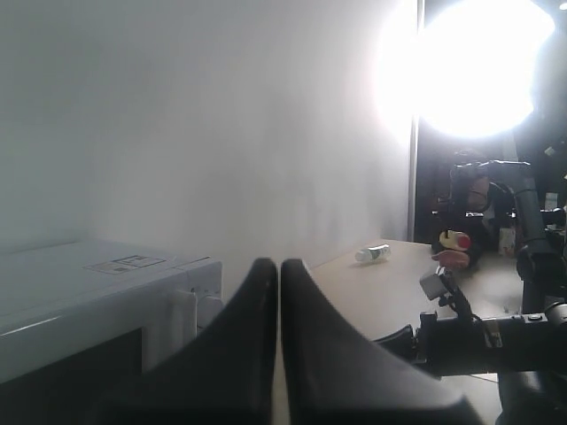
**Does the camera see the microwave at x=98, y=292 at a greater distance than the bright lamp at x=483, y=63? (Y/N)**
N

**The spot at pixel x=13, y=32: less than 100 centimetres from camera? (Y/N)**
Y

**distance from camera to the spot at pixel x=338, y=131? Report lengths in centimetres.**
168.1

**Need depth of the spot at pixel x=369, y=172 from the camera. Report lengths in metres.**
1.987

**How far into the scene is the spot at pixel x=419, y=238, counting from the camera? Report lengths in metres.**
2.647

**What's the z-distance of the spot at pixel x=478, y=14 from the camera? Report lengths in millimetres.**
2263

